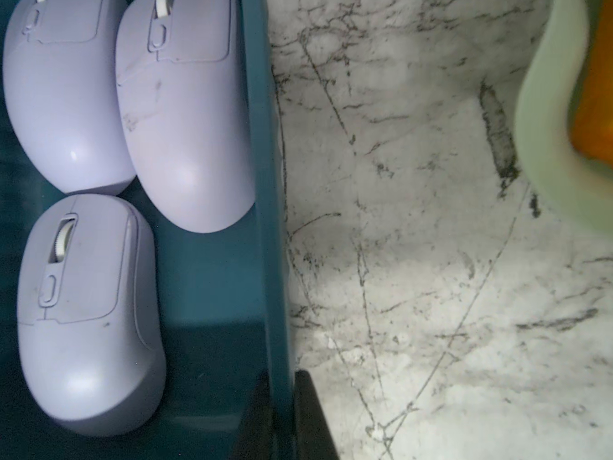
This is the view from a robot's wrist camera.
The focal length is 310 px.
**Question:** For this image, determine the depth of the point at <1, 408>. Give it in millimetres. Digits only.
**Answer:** 133

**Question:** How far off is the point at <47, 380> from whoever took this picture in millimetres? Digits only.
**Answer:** 115

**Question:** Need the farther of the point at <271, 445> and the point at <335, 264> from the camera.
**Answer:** point at <335, 264>

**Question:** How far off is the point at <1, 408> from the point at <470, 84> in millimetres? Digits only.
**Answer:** 249

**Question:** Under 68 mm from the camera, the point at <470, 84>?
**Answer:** No

